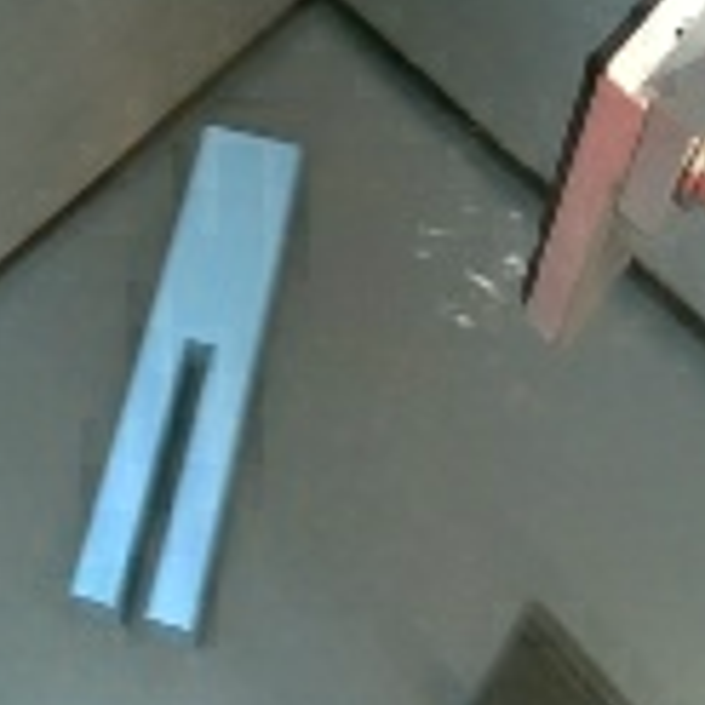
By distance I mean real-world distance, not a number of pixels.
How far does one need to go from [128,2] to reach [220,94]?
2.00 inches

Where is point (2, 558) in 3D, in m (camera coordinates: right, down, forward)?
(-0.116, 0.051, 0.296)

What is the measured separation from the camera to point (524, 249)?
35.7 cm

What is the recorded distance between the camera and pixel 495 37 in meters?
0.36

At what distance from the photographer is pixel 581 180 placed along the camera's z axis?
0.12 m

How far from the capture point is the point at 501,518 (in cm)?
31.2

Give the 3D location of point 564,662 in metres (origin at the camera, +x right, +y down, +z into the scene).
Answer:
(0.058, 0.063, 0.257)

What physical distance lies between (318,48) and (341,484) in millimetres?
160

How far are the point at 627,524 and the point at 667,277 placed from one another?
73 millimetres

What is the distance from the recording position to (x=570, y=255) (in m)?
0.13

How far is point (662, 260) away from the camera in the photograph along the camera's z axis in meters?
0.34

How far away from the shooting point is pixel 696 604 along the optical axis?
0.30m

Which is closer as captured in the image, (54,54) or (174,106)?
(54,54)

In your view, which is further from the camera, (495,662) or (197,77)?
(197,77)

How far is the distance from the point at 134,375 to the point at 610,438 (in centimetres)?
16.7

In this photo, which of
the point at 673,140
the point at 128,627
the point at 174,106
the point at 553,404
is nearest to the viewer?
the point at 673,140

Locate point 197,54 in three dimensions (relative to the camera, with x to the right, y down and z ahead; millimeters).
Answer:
(-66, -95, 371)

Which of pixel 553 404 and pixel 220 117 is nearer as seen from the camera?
pixel 553 404

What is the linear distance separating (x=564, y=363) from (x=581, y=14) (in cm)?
10.3

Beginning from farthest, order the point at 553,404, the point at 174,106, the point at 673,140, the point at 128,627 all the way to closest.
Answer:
1. the point at 174,106
2. the point at 553,404
3. the point at 128,627
4. the point at 673,140

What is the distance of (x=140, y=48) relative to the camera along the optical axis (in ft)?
1.17

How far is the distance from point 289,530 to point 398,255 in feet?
0.32

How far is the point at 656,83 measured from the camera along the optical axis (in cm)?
10.8
